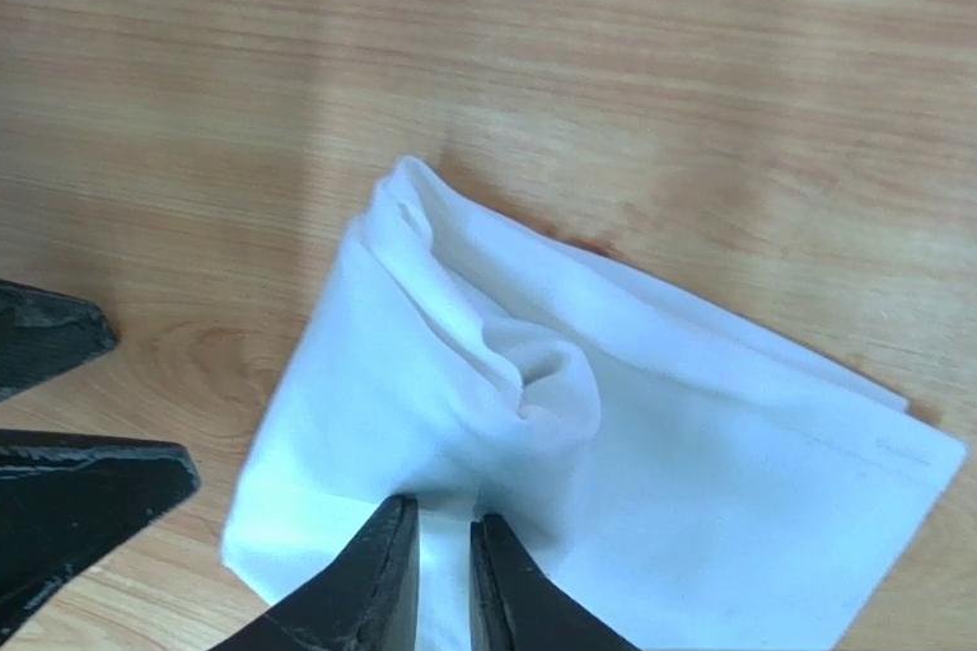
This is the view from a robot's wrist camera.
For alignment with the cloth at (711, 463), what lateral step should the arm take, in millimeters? right by 48
